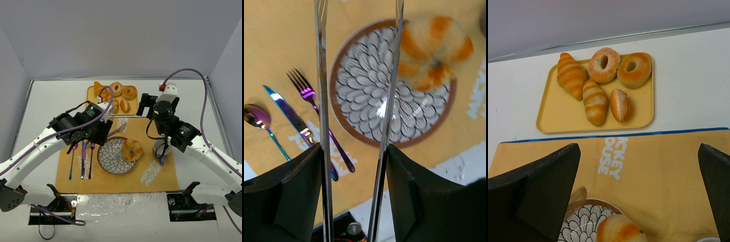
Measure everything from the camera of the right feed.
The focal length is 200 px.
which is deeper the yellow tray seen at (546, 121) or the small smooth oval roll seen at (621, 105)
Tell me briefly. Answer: Farther: the yellow tray
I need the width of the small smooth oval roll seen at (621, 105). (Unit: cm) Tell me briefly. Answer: About 4.9 centimetres across.
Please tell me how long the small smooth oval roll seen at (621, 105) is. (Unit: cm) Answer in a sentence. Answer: It comes to about 7.5 centimetres.
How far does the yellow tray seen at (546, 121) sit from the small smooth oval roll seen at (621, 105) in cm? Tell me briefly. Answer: approx 22.3 centimetres
